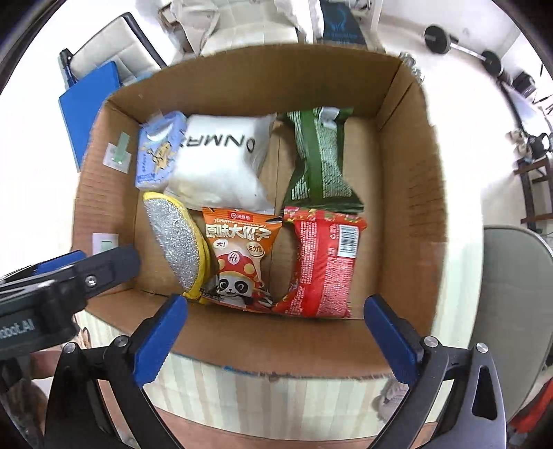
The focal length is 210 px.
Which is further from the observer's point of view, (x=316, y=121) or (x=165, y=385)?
(x=165, y=385)

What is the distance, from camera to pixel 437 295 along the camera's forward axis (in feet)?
0.337

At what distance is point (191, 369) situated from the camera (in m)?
0.244

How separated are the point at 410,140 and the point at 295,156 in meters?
0.125

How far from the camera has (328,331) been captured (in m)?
0.181

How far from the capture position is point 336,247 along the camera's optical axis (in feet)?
0.595

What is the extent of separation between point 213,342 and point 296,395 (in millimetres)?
167

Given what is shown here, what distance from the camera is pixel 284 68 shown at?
0.504 ft

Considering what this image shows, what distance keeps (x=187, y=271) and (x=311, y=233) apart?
0.401 ft

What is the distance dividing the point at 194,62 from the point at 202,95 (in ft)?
0.165

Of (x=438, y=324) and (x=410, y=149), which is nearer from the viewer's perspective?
(x=438, y=324)

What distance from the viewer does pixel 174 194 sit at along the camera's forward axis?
0.665ft

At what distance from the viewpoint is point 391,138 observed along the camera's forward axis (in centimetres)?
17.5

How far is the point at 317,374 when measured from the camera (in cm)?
11.1

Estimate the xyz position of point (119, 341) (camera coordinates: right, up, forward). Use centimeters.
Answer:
(-6.3, -4.4, 6.1)

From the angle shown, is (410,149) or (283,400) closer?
(410,149)

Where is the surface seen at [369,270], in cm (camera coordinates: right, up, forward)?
(9.9, -3.8, 20.6)

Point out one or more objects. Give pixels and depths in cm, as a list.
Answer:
- orange seed bag (238, 256): 19.4 cm
- cardboard box (408, 193): 15.2 cm
- red noodle pack (321, 266): 18.1 cm
- white pillow pack (218, 166): 18.1 cm
- blue tissue pack (157, 152): 21.7 cm
- green snack bag (320, 162): 17.3 cm
